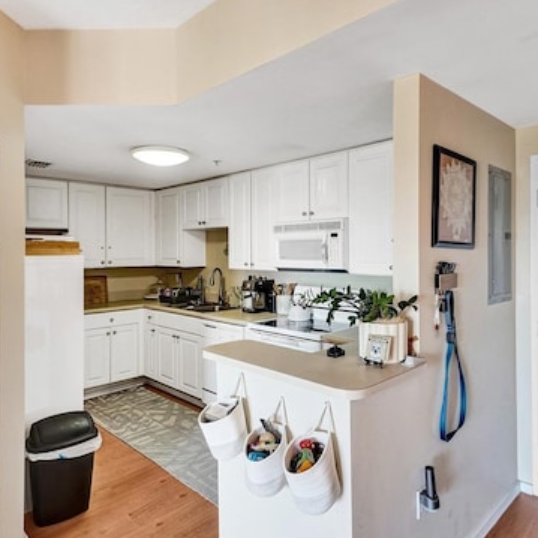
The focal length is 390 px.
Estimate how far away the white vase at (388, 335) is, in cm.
159.0
